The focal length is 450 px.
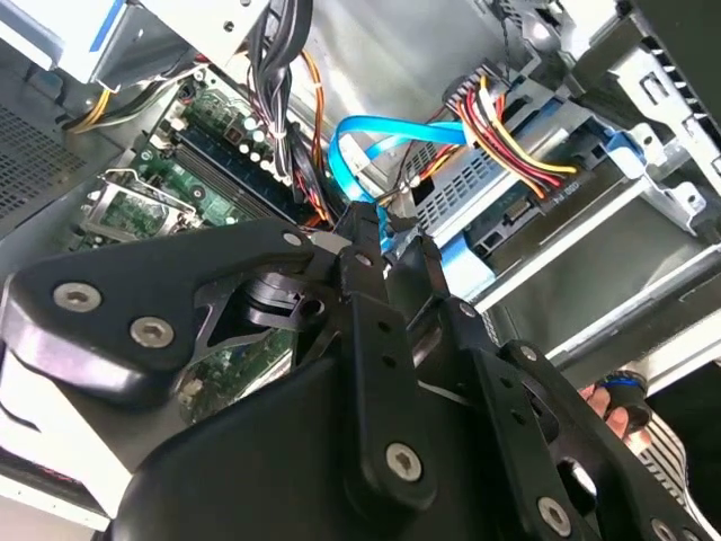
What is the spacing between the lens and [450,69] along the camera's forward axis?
12.03 inches

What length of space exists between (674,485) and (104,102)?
2.725 feet

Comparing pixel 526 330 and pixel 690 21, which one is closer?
pixel 690 21

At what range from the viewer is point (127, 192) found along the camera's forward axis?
1.024ft

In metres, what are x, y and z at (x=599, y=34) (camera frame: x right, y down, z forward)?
(0.079, -0.076, 0.144)

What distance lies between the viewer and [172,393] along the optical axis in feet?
0.225

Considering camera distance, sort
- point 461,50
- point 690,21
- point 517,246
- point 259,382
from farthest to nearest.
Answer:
point 259,382 → point 461,50 → point 517,246 → point 690,21

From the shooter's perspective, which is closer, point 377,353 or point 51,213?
point 377,353

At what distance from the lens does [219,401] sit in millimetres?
429

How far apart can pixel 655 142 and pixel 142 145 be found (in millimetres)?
310

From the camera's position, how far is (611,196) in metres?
0.190

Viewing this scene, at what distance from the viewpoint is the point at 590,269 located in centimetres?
25.9

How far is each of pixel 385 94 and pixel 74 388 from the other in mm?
294

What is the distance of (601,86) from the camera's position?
0.181 metres

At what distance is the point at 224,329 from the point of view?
10.0 centimetres

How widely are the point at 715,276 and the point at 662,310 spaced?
0.024 metres

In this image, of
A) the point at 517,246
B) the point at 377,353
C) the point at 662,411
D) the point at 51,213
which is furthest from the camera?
the point at 662,411

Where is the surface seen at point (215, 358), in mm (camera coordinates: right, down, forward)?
(-138, 88, 432)

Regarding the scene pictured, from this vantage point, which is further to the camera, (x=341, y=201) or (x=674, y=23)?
(x=341, y=201)

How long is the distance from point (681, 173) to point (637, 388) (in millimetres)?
324

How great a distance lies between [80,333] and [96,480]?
0.020 meters

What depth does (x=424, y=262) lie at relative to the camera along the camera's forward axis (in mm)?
139

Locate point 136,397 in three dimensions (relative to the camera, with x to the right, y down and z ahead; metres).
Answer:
(-0.032, 0.019, 0.064)
